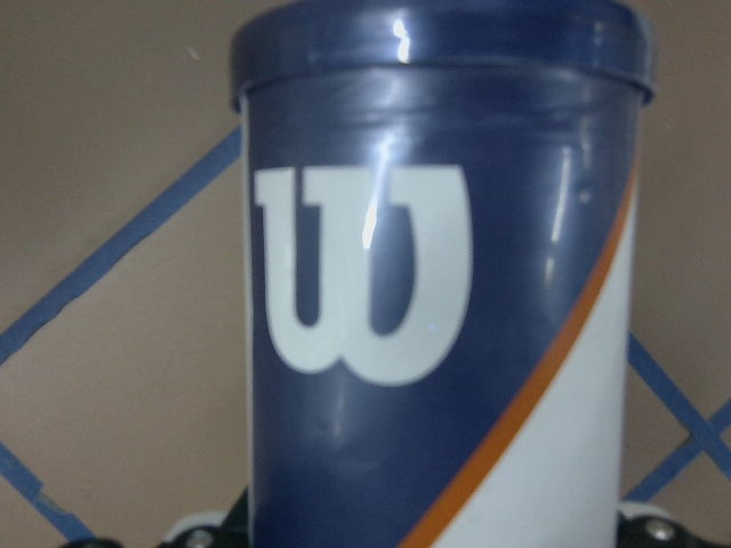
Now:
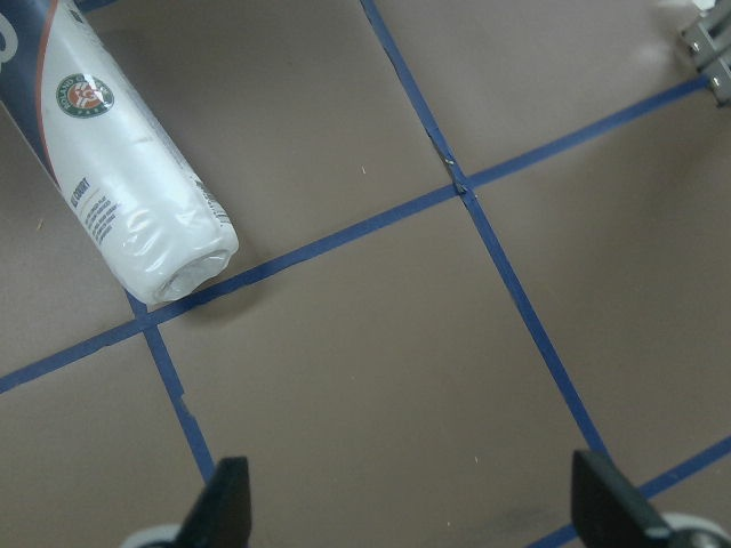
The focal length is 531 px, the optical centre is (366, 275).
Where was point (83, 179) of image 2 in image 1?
out of view
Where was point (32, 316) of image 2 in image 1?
out of view
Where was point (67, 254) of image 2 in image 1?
out of view
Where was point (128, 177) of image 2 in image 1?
out of view
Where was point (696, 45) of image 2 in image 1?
out of view
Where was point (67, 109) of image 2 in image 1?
out of view
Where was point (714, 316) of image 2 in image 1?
out of view
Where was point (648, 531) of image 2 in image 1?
on the gripper
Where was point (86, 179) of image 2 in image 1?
out of view
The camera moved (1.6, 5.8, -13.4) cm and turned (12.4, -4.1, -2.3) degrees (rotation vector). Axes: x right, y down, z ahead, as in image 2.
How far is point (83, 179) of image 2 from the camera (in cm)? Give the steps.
In image 1: out of view, so can't triangulate
Depth by eye ≈ 29.8 cm
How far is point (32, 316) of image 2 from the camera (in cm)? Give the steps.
In image 1: out of view, so can't triangulate
Depth by eye ≈ 35.1 cm
